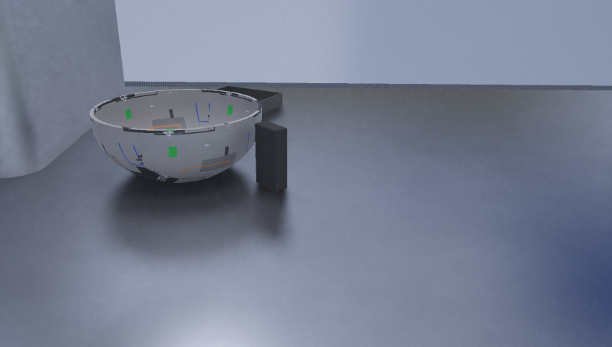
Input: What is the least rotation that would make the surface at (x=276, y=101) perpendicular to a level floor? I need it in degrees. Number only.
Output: 0
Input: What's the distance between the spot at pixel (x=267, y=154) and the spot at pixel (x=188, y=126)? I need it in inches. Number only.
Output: 6.2
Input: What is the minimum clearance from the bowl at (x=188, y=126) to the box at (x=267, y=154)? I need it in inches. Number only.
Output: 0.2
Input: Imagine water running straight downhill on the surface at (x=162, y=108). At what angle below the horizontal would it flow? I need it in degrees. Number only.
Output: 78
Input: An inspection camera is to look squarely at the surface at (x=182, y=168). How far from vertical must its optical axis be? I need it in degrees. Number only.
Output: 54
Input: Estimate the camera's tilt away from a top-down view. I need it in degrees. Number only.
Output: 68
